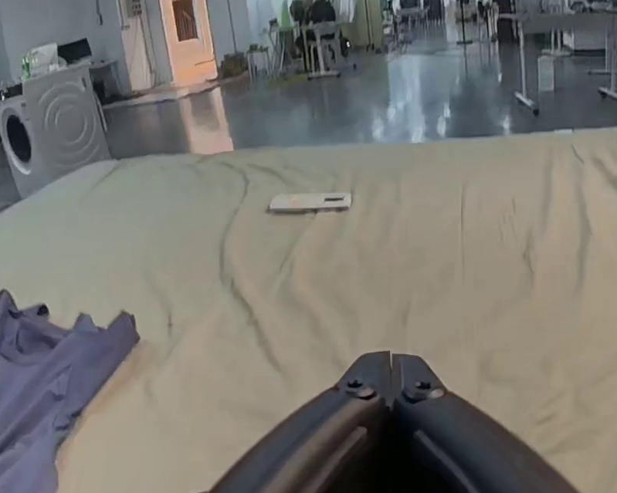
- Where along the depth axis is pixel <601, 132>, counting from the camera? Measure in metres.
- Estimated at 0.9 metres.
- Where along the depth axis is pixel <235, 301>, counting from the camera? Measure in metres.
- Estimated at 0.6 metres.
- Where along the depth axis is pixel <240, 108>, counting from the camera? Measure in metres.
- Estimated at 4.7 metres.
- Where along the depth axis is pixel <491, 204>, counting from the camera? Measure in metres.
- Estimated at 0.7 metres.
